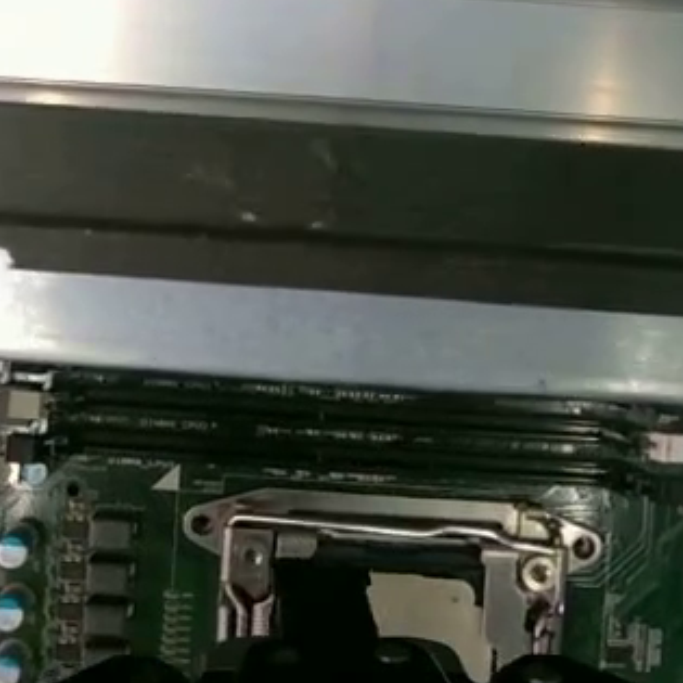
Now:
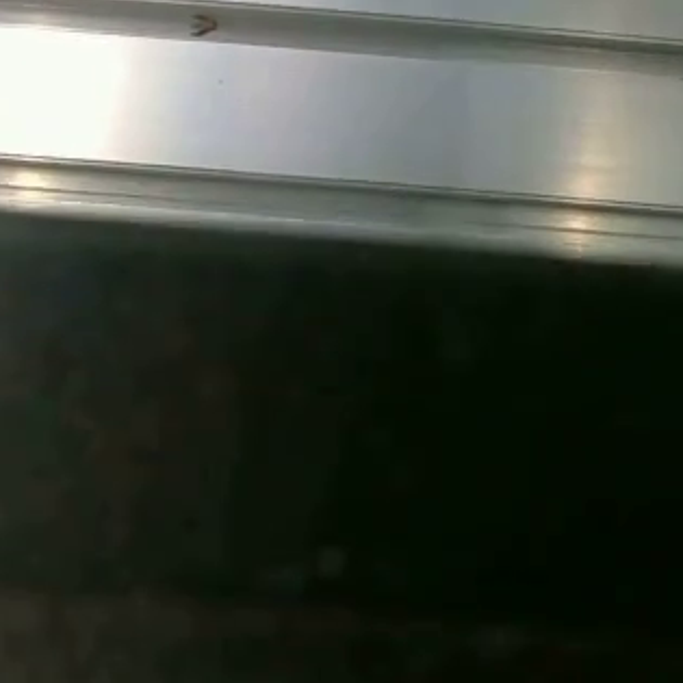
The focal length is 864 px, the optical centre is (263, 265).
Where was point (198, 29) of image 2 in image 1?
out of view
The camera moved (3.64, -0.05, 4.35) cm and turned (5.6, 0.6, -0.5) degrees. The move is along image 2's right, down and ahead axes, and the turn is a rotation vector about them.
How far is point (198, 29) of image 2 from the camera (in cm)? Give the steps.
Match in image 1: out of view, so can't triangulate
Depth ≈ 20.6 cm
